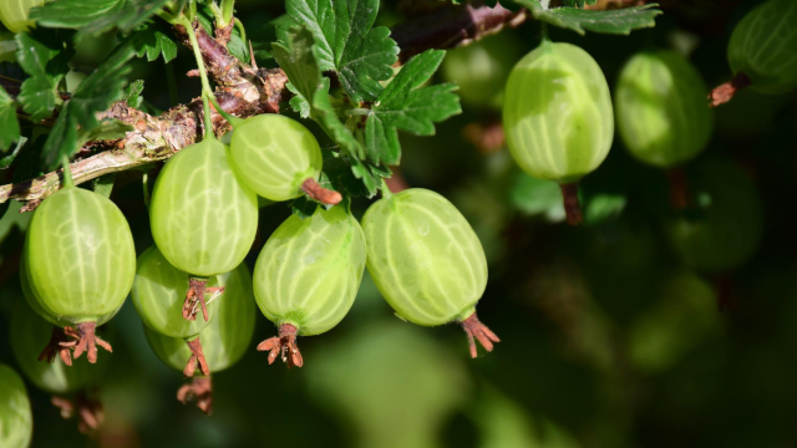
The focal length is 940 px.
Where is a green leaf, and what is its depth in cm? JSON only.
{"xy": [89, 105], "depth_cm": 14.0}
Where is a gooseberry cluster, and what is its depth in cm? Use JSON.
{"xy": [213, 268], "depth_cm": 14.4}
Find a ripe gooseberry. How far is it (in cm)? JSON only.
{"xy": [77, 263], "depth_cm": 14.1}
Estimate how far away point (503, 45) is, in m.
0.209
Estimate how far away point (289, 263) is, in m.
0.148
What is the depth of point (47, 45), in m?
0.150
